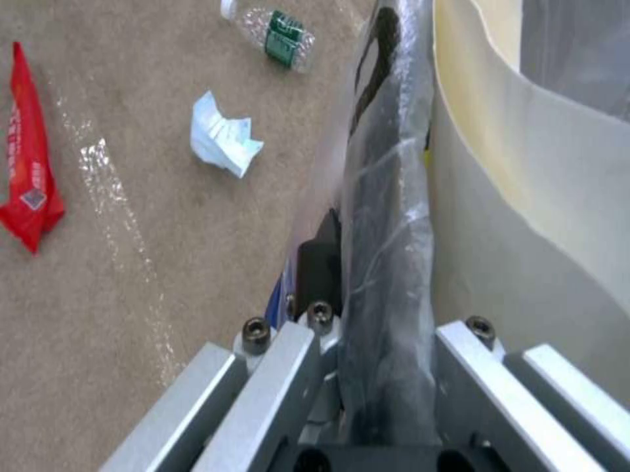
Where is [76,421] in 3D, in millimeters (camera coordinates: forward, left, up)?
(371, 280, -164)

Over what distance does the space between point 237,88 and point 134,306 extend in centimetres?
32.7

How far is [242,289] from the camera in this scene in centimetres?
46.6

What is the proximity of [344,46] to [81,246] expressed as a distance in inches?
21.69

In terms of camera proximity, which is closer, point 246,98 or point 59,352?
point 59,352

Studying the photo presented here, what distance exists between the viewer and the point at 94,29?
539 millimetres

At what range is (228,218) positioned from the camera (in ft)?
1.62

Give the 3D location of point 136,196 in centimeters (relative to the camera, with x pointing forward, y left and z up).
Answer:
(47.0, 26.3, 4.4)

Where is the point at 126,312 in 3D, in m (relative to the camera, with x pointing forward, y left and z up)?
(0.419, 0.248, -0.076)

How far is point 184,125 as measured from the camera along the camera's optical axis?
0.53 m

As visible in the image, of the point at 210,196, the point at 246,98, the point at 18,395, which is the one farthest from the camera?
the point at 246,98

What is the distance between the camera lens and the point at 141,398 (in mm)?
394

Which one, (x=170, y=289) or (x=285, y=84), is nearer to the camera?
(x=170, y=289)

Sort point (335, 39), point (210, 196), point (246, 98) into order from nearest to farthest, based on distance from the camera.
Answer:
point (210, 196) < point (246, 98) < point (335, 39)

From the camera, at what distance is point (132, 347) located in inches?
16.09

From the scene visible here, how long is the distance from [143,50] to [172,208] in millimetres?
239

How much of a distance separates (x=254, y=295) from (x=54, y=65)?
1.392ft

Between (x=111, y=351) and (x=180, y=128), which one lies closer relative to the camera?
(x=111, y=351)

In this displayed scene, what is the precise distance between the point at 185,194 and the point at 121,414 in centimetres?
23.8

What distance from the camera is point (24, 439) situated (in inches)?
13.98

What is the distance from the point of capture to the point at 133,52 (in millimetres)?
545

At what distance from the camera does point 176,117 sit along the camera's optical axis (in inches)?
20.71

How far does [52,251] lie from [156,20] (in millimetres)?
354
